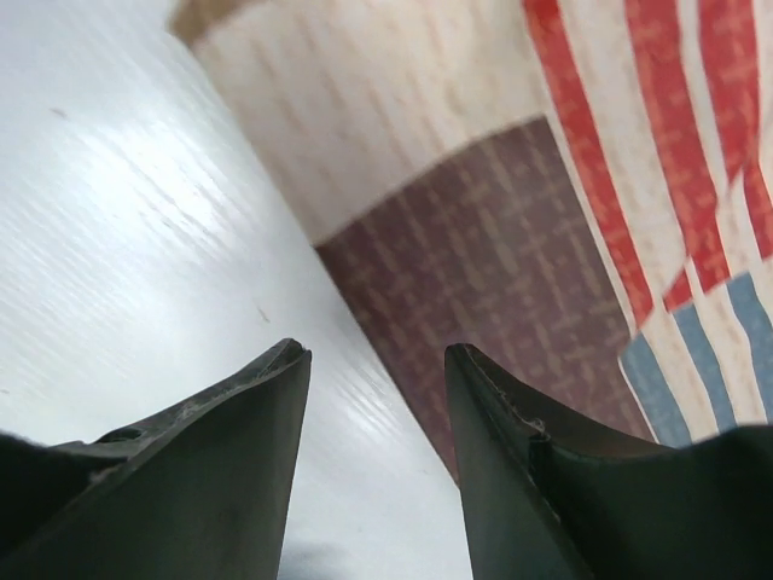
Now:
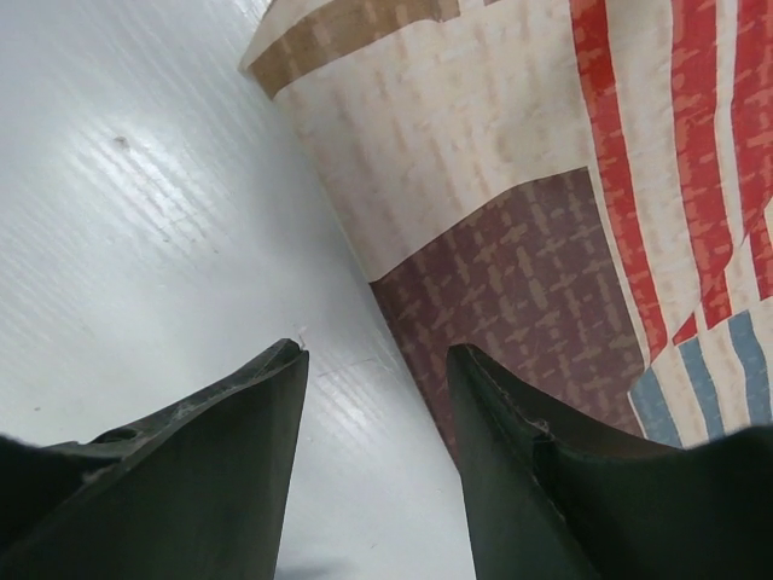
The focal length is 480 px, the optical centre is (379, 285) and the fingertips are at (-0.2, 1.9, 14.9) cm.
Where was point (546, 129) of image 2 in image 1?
[496, 75]
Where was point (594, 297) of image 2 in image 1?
[569, 260]
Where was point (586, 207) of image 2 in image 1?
[551, 160]
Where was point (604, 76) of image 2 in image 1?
[549, 9]
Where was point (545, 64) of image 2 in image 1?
[488, 3]
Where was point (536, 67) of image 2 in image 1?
[479, 6]
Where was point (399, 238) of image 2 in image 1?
[341, 198]
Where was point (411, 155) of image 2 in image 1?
[347, 109]
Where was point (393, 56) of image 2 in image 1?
[318, 2]
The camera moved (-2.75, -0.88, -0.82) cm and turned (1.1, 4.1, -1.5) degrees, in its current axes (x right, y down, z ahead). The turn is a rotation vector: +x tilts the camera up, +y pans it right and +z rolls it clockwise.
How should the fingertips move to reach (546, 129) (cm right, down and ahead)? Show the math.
Match in image 1: (496, 75)
Lens distortion: small
Without the rotation = (496, 75) rotated by (-1.1, -4.1, 1.5) degrees = (465, 92)
Disparity in x = 465 - 546 = -81 px
Pixels from centre = 465 - 379 = 86 px
Depth = (focal length * move right - pixels from centre * move ahead) / disparity = (480 * (-2.75) - 86 * (-0.82)) / (-81) = (-1320 - (-70.52)) / (-81) = -1249.48 / (-81) = 15.4 cm
Right of the camera = (x - centre x) * depth / focal length = (546 - 379) * 15.4 / 480 = 5.4 cm
Down from the camera = (y - centre y) * depth / focal length = (129 - 285) * 15.4 / 480 = -5.0 cm
Offset = (right, down, depth) - fingertips = (5.4, -5.0, 15.4) - (-0.2, 1.9, 14.9) = (5.6, -6.9, 0.5) cm
Would closing now pinch that exact spot? no
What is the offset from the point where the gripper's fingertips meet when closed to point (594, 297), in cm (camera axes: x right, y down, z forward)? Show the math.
Match in image 1: (569, 260)
Lens distortion: small
Without the rotation = (569, 260) rotated by (-1.1, -4.1, 1.5) degrees = (531, 274)
Disparity in x = 531 - 594 = -63 px
Pixels from centre = 531 - 379 = 152 px
Depth = (focal length * move right - pixels from centre * move ahead) / disparity = (480 * (-2.75) - 152 * (-0.82)) / (-63) = (-1320 - (-124.64)) / (-63) = -1195.36 / (-63) = 19.0 cm
Right of the camera = (x - centre x) * depth / focal length = (594 - 379) * 19.0 / 480 = 8.5 cm
Down from the camera = (y - centre y) * depth / focal length = (297 - 285) * 19.0 / 480 = 0.5 cm
Offset = (right, down, depth) - fingertips = (8.5, 0.5, 19.0) - (-0.2, 1.9, 14.9) = (8.7, -1.4, 4.1) cm
Would closing now pinch that exact spot? no
